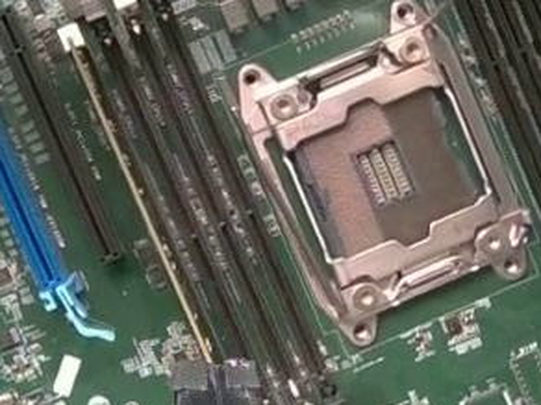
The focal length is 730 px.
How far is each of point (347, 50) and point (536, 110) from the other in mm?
66

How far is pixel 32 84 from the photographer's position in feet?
0.749

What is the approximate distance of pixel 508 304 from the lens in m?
0.265

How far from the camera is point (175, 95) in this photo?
24.0 cm

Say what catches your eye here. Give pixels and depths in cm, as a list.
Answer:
- thin board (143, 206): 23.8 cm
- open processor socket (382, 169): 25.2 cm

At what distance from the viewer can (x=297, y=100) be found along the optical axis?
0.244m

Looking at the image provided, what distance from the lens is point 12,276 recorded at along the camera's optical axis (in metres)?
0.241

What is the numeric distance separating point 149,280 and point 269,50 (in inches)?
3.45

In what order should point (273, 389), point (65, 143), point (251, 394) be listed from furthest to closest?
1. point (273, 389)
2. point (65, 143)
3. point (251, 394)

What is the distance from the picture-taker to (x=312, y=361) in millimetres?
251

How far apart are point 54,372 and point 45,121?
0.284 feet

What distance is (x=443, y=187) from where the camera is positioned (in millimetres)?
255

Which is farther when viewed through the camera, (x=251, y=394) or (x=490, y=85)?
(x=490, y=85)

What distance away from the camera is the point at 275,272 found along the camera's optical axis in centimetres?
24.8

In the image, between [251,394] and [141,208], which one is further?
[141,208]

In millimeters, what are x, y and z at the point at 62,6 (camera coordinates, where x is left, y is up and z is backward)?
(69, 66, -234)

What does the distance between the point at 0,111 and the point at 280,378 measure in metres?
0.130

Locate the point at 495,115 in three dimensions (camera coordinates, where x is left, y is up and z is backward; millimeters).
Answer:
(-76, 30, -258)
